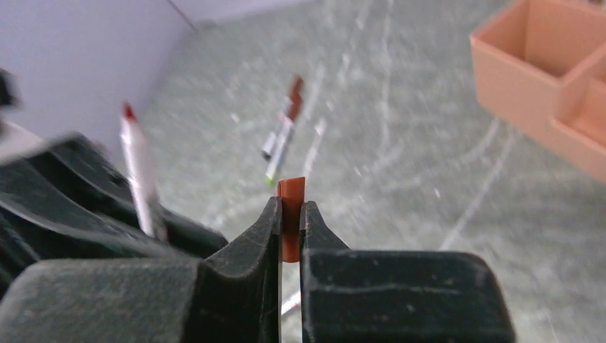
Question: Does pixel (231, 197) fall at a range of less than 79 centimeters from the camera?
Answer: yep

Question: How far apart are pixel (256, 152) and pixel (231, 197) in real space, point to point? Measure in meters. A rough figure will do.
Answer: 0.08 meters

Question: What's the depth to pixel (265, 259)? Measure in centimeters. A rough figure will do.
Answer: 9 centimeters

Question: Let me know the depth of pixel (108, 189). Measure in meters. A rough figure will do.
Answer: 0.17 meters

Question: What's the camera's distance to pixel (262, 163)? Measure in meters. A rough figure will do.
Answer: 0.44 meters

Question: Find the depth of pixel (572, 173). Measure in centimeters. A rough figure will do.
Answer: 26 centimeters

